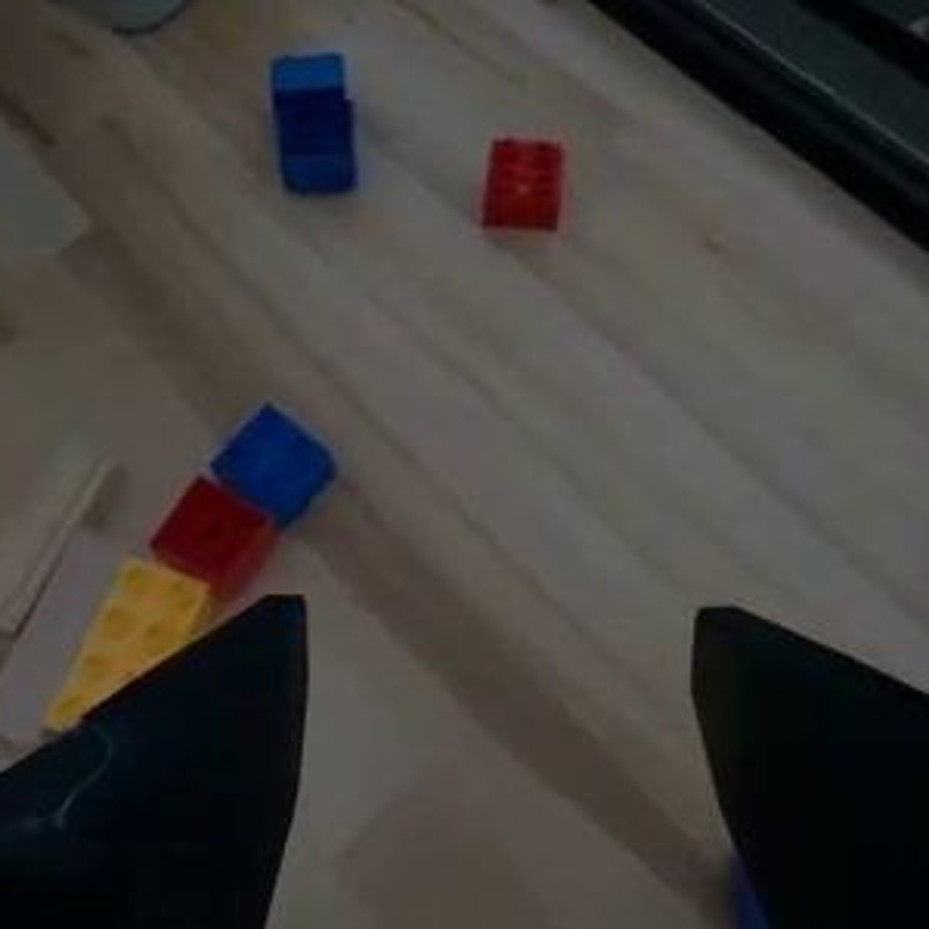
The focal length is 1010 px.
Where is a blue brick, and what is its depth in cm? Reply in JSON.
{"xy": [274, 462], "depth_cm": 36.8}
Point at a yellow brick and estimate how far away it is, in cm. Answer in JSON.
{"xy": [156, 602], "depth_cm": 34.8}
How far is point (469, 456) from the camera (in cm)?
38.9
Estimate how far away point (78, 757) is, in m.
0.068
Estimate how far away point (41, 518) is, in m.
0.368
